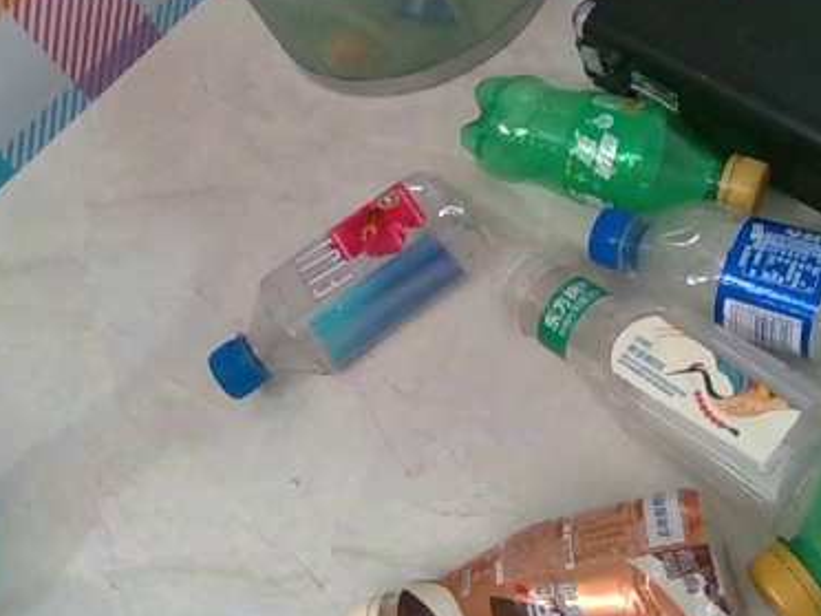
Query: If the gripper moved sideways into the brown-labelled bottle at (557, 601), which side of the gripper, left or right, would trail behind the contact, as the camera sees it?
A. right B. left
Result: B
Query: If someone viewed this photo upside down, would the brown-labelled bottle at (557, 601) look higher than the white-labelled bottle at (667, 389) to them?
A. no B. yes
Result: B
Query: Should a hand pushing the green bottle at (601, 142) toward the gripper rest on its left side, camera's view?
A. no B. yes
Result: A
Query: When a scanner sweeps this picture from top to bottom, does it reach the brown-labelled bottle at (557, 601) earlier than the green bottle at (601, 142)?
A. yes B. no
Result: B
